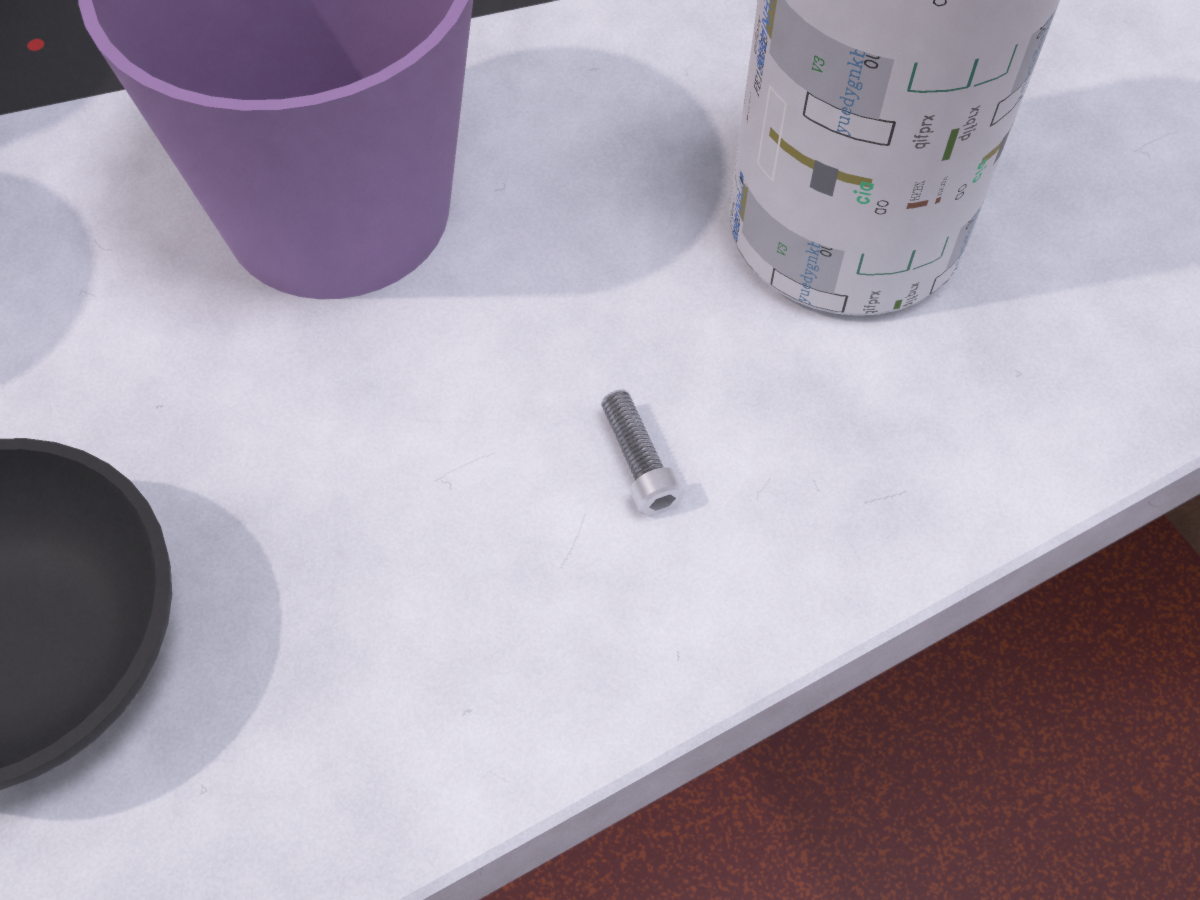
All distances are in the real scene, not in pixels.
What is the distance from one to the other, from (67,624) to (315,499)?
6.4 cm

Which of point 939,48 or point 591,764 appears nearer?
point 939,48

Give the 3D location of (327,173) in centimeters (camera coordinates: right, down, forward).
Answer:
(-6.3, -6.4, 31.4)

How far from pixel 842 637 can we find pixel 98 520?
0.177 meters

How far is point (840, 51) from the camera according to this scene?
29.0 centimetres

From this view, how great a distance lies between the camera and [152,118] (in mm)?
309

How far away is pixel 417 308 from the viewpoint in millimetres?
368

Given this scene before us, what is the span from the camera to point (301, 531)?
0.333 metres

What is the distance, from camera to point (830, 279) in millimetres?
352

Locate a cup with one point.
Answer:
(308, 159)

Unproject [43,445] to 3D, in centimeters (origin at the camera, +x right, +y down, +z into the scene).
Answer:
(-12.8, -0.1, 31.4)

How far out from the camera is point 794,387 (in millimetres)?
356

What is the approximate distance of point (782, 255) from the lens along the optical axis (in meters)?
0.354

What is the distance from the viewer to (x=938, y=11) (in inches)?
10.78

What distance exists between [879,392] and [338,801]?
0.169m

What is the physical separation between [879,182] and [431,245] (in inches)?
4.92

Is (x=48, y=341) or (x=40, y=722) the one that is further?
(x=48, y=341)
